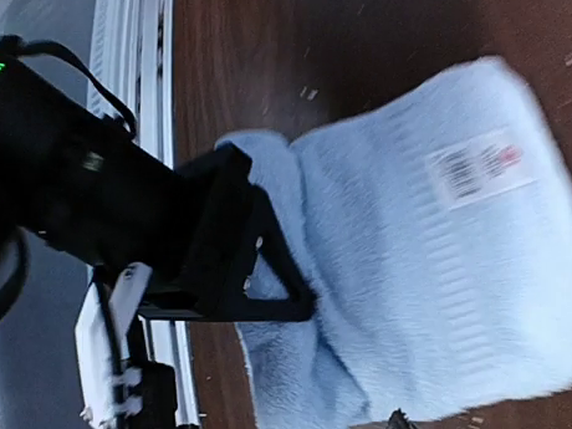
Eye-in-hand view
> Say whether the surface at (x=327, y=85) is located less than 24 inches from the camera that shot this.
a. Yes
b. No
a
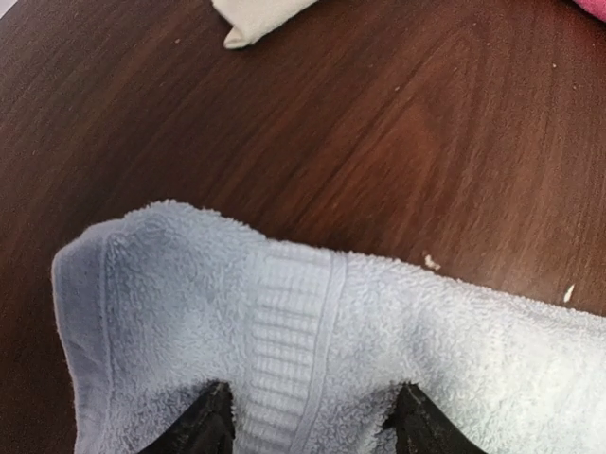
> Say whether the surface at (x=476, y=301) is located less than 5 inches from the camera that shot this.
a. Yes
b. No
a
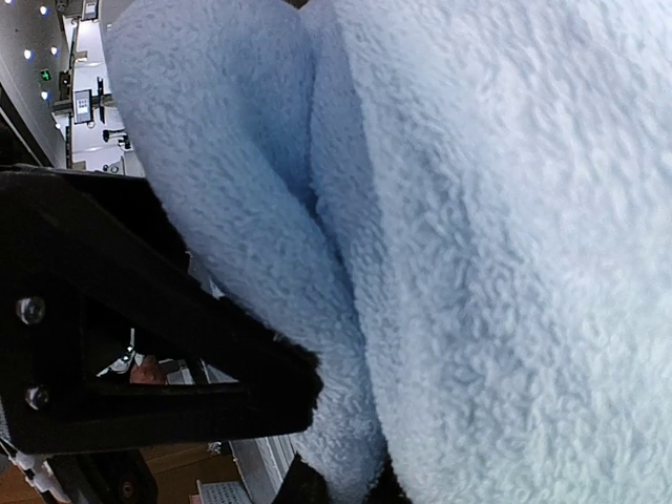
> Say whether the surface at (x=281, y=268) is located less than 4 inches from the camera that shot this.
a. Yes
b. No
a
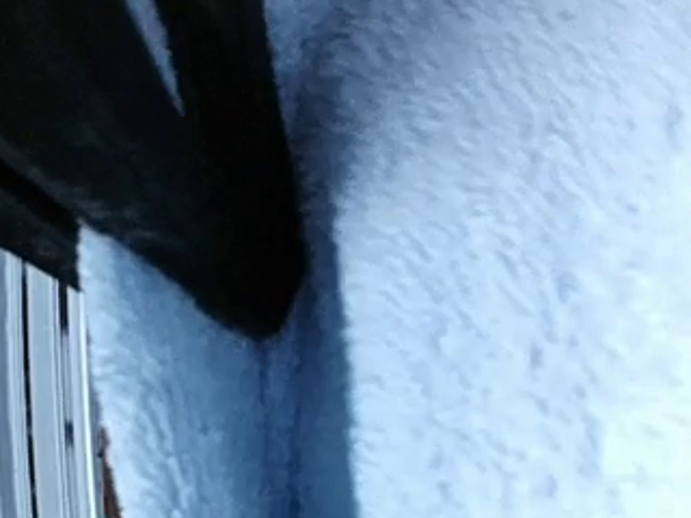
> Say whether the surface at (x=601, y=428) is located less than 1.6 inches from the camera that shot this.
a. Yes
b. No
b
